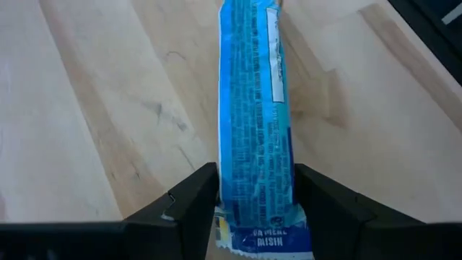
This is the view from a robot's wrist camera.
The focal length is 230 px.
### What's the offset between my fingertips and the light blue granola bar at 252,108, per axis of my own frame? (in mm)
left by 2, up by 32, back by 4

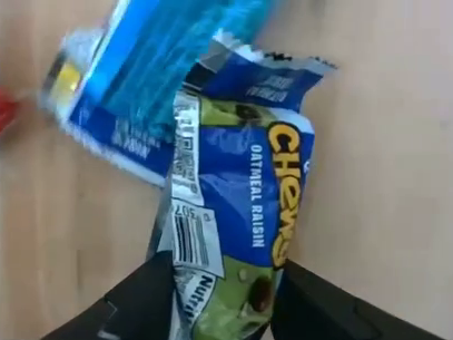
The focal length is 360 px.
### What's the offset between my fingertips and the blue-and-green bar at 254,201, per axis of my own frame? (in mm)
right by 5, up by 30, back by 25

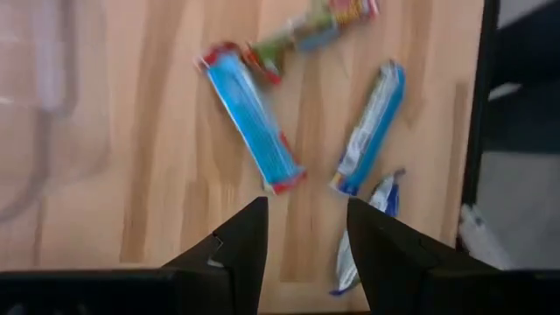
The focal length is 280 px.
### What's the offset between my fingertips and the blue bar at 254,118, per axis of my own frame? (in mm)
left by 33, up by 11, forward by 122

